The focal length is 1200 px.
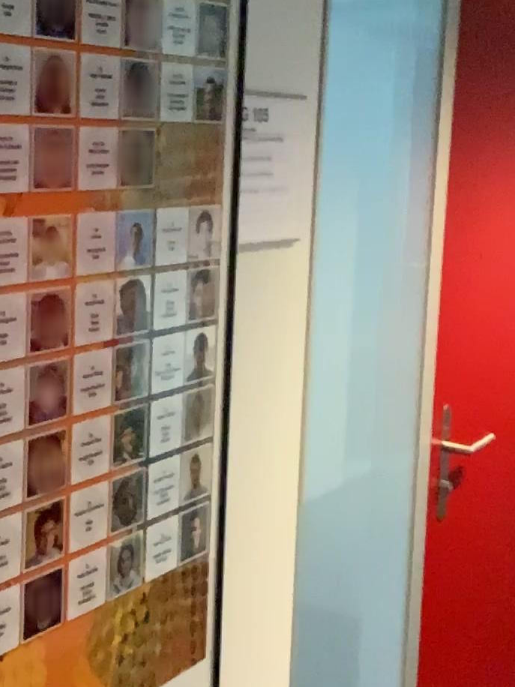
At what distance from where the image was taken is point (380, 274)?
2.10 meters

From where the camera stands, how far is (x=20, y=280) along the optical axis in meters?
1.24

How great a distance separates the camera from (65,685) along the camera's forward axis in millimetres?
1410

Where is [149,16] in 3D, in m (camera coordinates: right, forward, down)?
(-0.12, 1.37, -0.38)

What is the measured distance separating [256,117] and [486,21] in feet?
3.05

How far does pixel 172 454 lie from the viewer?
60.6 inches

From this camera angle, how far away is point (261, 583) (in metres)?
1.84

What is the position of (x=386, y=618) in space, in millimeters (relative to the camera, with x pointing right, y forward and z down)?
(248, 2424, 533)

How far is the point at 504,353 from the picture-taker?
270 cm

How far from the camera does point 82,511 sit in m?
1.39

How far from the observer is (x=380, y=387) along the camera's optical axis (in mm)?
2188

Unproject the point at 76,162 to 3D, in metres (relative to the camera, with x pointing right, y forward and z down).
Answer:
(-0.20, 1.29, -0.20)

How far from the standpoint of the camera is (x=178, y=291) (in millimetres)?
1505
